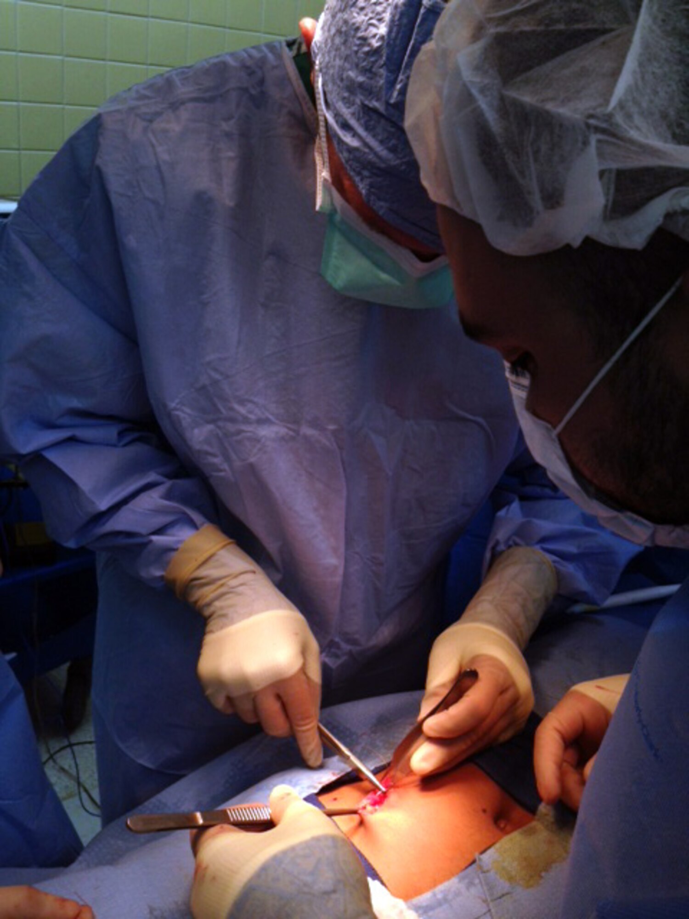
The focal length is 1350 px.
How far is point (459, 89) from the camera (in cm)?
69.9
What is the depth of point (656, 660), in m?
0.714
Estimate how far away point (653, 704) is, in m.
0.707
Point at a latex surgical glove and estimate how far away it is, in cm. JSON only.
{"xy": [250, 641], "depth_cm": 96.9}
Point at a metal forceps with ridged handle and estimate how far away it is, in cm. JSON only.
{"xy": [215, 817], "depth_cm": 89.9}
